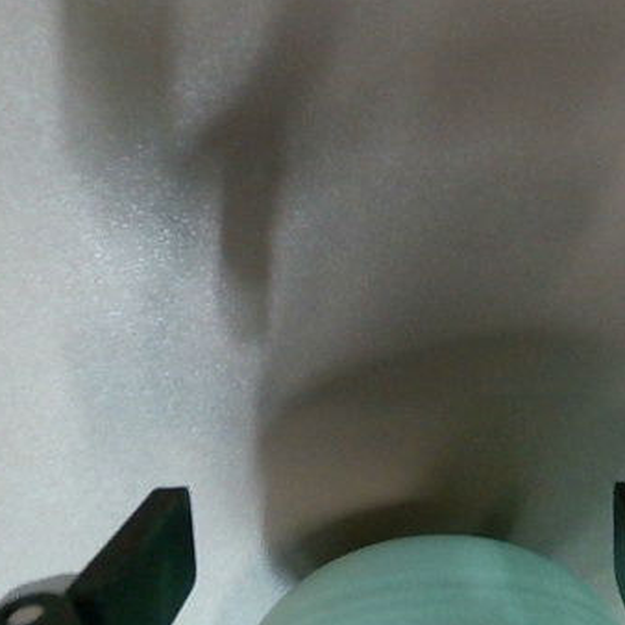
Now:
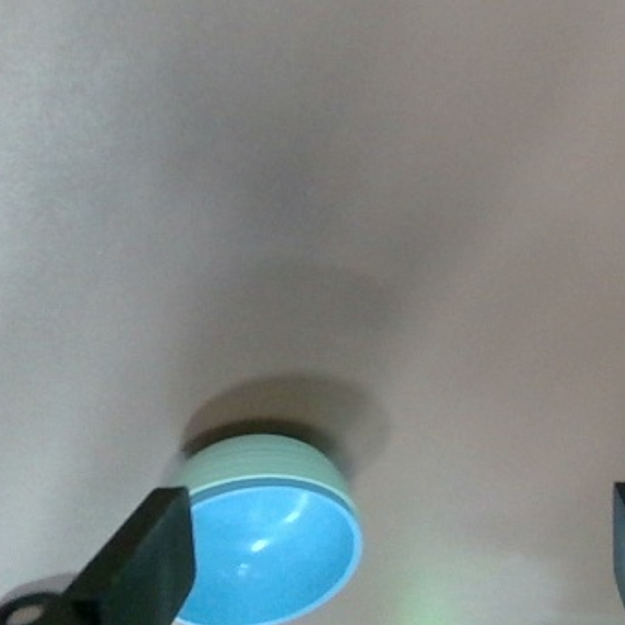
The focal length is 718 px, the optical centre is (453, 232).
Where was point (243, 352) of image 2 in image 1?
[348, 376]
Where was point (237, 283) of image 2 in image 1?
[297, 193]
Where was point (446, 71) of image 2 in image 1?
out of view
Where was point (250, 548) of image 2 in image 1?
out of view
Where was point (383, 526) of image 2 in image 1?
out of view
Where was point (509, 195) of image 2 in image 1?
out of view
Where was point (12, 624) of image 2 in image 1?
on the gripper
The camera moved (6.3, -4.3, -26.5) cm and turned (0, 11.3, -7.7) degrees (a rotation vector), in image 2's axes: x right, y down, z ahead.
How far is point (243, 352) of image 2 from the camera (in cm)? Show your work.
Same point in image 1: (348, 376)
Lens distortion: small
With the camera's turn undone = (348, 376) rotated by (0, -11.3, 7.7) degrees = (178, 358)
Parallax in x = 178 - 243 = -65 px
Pixels from centre = 178 - 453 = -275 px
Depth = (focal length * move right - pixels from centre * move ahead) / parallax = (718 * 6.3 - (-275) * (-26.5)) / (-65) = (4523.4 - 7287.5) / (-65) = -2764.1 / (-65) = 42.5 cm
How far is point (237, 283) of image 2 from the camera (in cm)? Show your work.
Same point in image 1: (297, 193)
Lens distortion: small
With the camera's turn undone = (297, 193) rotated by (0, -11.3, 7.7) degrees = (148, 159)
Parallax in y = 159 - 283 = -124 px
Pixels from centre = 159 - 232 = -73 px
Depth = (focal length * move down - pixels from centre * move ahead) / parallax = (718 * (-4.3) - (-73) * (-26.5)) / (-124) = (-3087.4 - 1934.5) / (-124) = -5021.9 / (-124) = 40.5 cm
